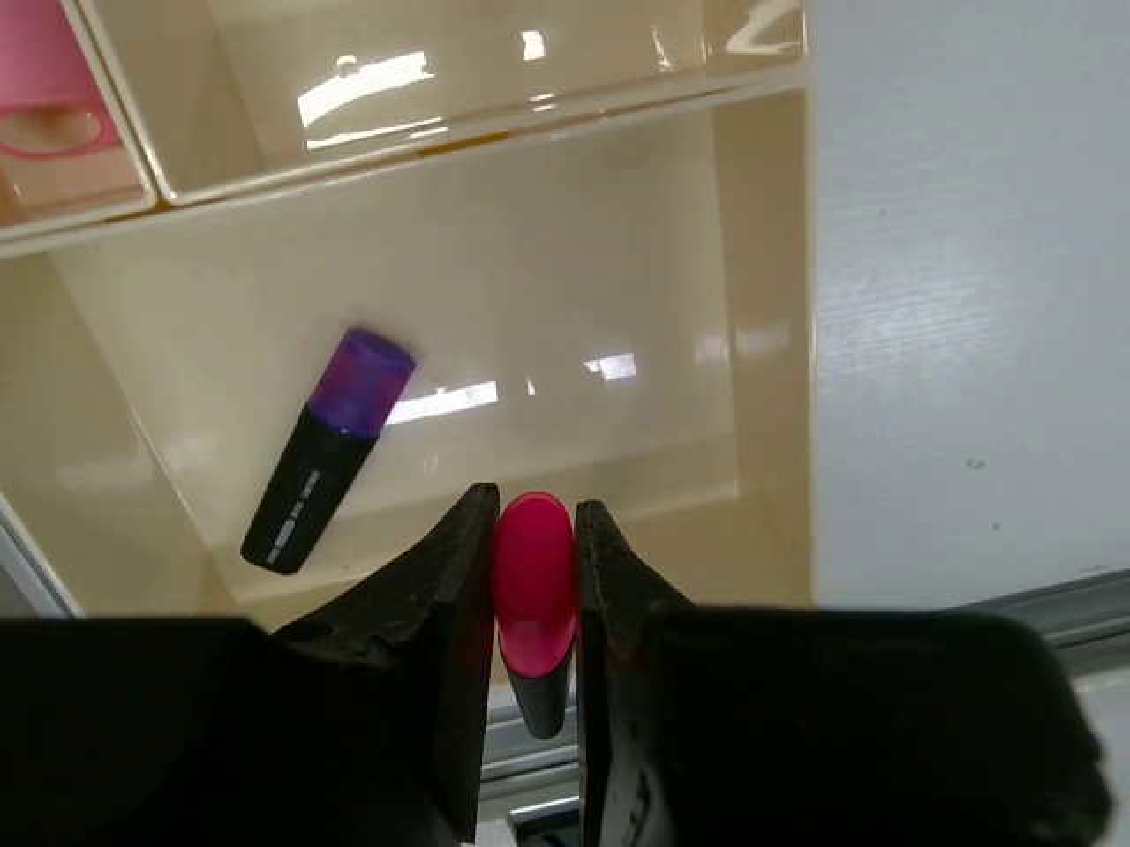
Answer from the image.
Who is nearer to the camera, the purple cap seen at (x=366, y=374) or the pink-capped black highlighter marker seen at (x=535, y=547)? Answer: The pink-capped black highlighter marker.
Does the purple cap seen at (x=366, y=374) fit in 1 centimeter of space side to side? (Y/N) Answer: N.
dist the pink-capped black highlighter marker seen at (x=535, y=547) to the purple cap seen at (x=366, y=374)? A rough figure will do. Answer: About 6 inches.
